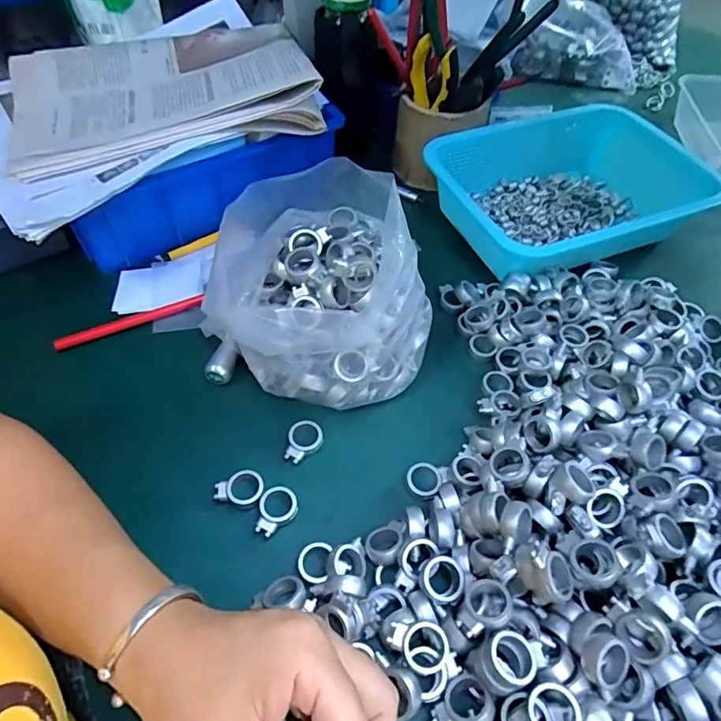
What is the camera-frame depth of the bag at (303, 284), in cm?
39.6
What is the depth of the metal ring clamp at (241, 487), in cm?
35.4
